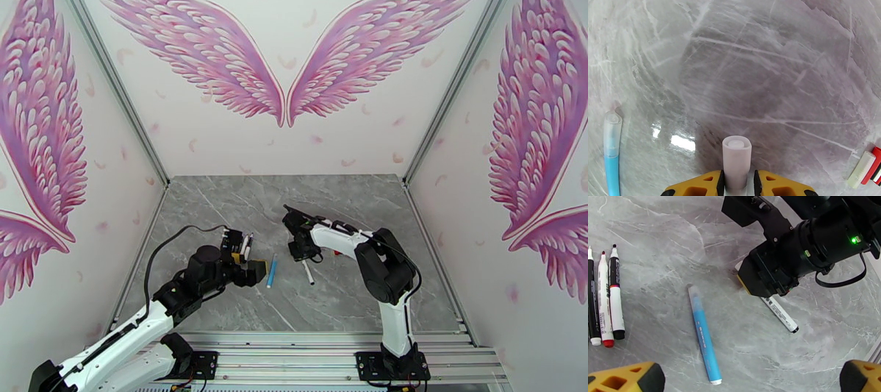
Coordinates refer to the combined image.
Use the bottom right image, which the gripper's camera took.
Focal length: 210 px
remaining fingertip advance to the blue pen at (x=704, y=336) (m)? 0.127
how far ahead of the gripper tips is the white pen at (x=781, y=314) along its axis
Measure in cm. 20.3
